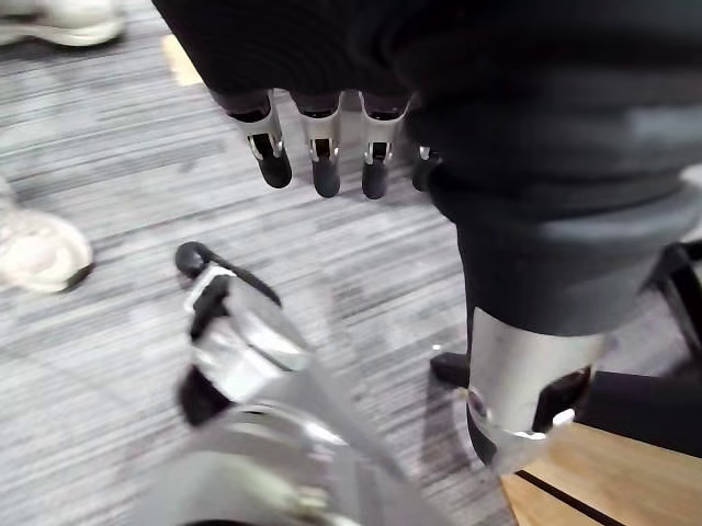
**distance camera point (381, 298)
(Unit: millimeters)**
626mm

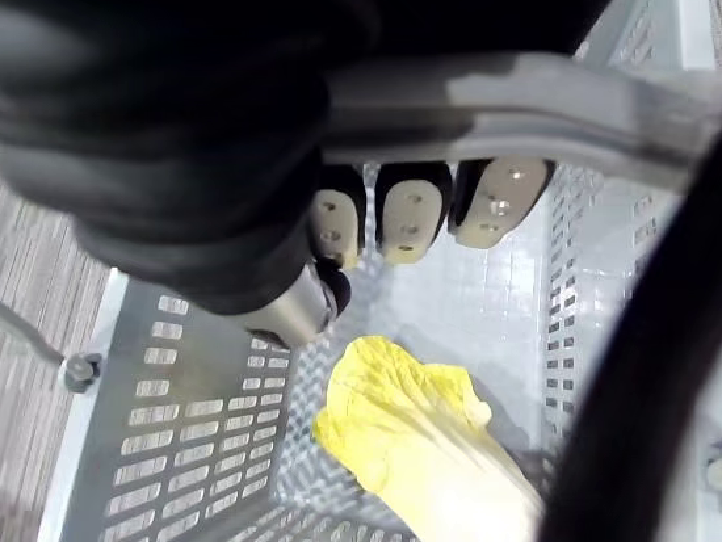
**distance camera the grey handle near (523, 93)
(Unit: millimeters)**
65mm

